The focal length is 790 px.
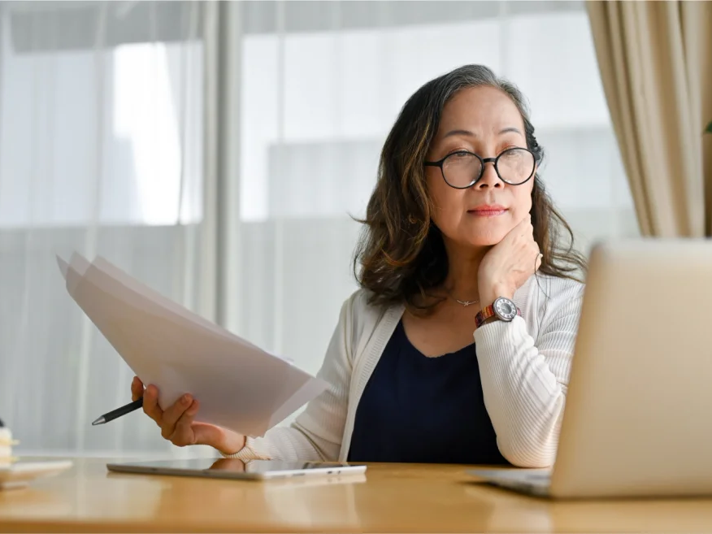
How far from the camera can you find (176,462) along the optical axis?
1.08 m

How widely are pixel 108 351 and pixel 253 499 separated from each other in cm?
281

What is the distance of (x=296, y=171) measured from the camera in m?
3.21

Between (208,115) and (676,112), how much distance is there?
5.98ft

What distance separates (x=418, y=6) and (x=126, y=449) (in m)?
2.17

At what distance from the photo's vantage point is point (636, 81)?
2.81 m

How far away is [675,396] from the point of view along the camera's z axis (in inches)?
24.9

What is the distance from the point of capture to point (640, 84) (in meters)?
2.81

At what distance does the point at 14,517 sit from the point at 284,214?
2.64m

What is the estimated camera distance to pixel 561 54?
3063mm

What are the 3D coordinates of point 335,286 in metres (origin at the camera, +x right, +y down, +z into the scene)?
(-0.08, 0.08, 3.16)

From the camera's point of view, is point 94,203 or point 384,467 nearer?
point 384,467

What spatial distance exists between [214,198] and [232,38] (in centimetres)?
69

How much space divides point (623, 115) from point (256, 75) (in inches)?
58.0

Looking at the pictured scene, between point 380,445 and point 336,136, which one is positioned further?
point 336,136

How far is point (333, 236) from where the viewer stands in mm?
3177

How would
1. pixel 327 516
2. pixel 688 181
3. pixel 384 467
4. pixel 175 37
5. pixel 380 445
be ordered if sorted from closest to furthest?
pixel 327 516 < pixel 384 467 < pixel 380 445 < pixel 688 181 < pixel 175 37

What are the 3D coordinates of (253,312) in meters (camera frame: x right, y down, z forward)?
(-0.42, 0.19, 3.21)

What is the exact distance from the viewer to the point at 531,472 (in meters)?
0.82

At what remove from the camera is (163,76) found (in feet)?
10.9

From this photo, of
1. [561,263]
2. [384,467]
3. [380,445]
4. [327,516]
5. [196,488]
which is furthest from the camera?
[561,263]

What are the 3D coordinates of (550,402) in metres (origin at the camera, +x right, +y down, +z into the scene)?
(0.30, 0.21, 1.22)

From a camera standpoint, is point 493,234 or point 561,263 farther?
point 561,263
